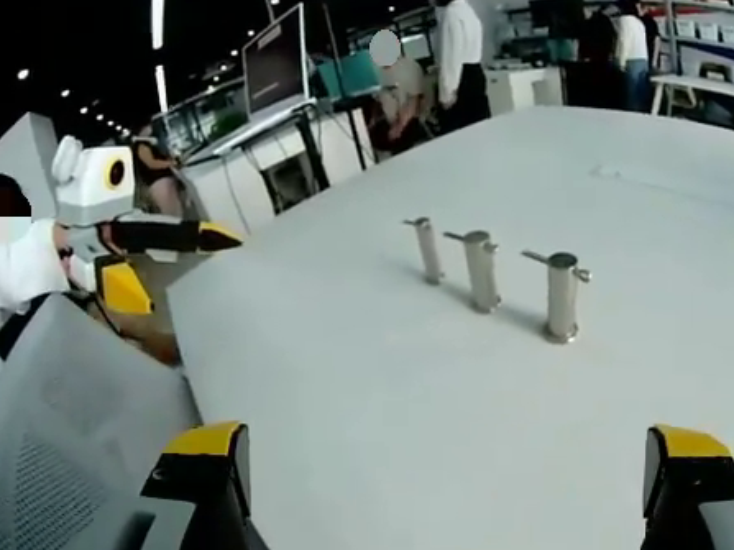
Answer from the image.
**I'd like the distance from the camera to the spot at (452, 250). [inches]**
about 14.1in

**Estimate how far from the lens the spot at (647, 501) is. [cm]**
about 5.6cm

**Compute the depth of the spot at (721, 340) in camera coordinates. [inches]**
about 5.8in

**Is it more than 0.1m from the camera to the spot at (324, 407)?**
yes

